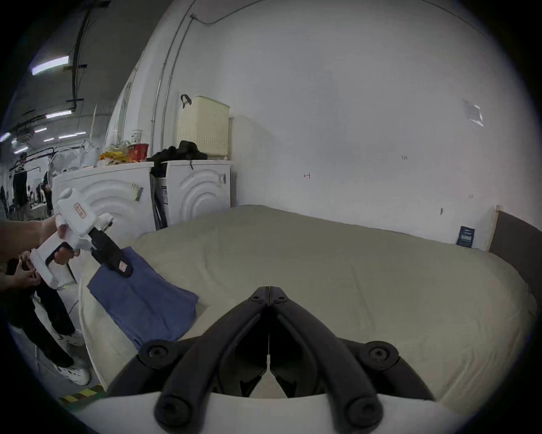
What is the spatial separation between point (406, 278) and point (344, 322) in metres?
0.294

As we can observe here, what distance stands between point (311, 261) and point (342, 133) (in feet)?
2.804

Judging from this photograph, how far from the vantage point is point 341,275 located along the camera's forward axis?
1.350 ft

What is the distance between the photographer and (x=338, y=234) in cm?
73.2

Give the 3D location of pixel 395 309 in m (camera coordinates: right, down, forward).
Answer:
(0.292, 0.216, 0.258)

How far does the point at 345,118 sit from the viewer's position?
2.764 feet

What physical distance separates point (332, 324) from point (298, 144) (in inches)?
42.21

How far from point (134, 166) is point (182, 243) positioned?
1.572ft

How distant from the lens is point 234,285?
0.364 metres

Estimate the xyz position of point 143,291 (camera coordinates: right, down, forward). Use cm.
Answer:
(-30.2, 17.5, 27.3)

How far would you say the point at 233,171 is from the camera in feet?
4.506

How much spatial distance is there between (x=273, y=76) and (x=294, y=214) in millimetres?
1131

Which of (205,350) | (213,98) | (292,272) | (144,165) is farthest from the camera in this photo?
(213,98)

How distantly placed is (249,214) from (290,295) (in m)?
0.693

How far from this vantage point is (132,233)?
23.94 inches

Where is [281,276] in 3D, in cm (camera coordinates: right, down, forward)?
(2.7, 15.9, 41.0)

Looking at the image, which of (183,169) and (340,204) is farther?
(340,204)

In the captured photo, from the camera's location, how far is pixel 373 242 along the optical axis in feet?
2.074

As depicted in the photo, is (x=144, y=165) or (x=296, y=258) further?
(x=144, y=165)

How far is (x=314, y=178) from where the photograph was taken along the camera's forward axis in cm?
104.5

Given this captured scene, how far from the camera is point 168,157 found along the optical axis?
2.597ft

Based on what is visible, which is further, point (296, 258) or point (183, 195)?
point (183, 195)

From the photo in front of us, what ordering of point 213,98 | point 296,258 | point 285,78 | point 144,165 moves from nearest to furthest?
point 296,258 → point 144,165 → point 285,78 → point 213,98
